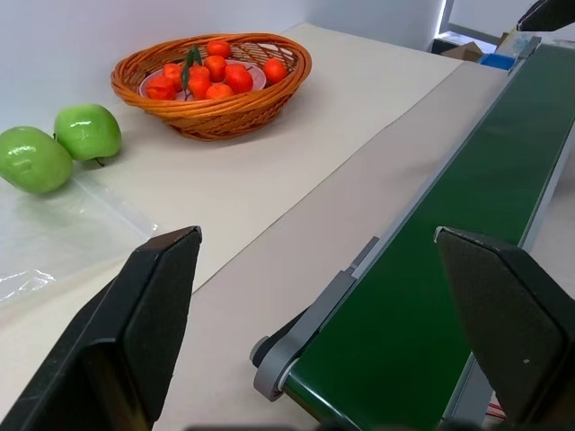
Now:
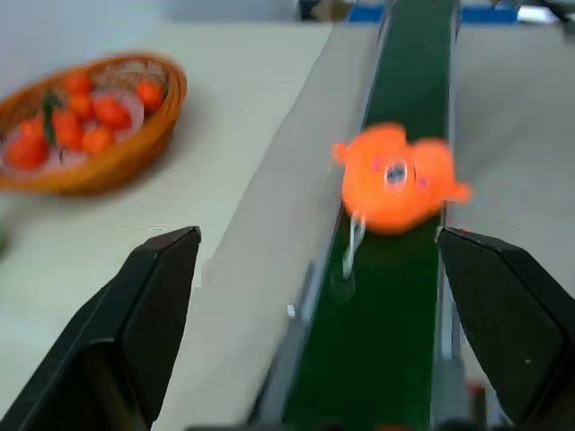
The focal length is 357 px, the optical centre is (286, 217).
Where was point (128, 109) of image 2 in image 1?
[253, 76]
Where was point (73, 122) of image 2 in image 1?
[205, 75]
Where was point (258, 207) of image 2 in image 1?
[338, 190]
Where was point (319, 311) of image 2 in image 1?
[371, 275]
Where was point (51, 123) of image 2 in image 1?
[188, 72]
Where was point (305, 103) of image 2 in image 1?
[413, 118]
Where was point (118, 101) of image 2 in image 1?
[246, 69]
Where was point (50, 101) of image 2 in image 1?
[193, 56]
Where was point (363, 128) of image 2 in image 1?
[465, 143]
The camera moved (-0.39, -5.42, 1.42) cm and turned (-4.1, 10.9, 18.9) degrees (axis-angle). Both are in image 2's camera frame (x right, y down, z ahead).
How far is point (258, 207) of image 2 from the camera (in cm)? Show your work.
Match in image 1: (338, 190)
Lens distortion: small
With the camera's turn undone = (338, 190) rotated by (4.1, -10.9, -18.9) degrees = (255, 160)
Disparity in y = 160 - 207 = -47 px
Pixels from centre = 160 - 217 = -57 px
Depth = (focal length · move down - pixels from centre · move ahead) / disparity = (357 · (-5.42) - (-57) · 1.42) / (-47) = (-1934.94 - (-80.94)) / (-47) = -1854 / (-47) = 39.4 cm
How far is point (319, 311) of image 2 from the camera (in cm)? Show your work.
Match in image 1: (371, 275)
Lens distortion: small
With the camera's turn undone = (371, 275) rotated by (4.1, -10.9, -18.9) degrees = (312, 230)
Disparity in y = 230 - 311 = -81 px
Pixels from centre = 230 - 217 = 13 px
Depth = (focal length · move down - pixels from centre · move ahead) / disparity = (357 · (-5.42) - 13 · 1.42) / (-81) = (-1934.94 - 18.46) / (-81) = -1953.4 / (-81) = 24.1 cm
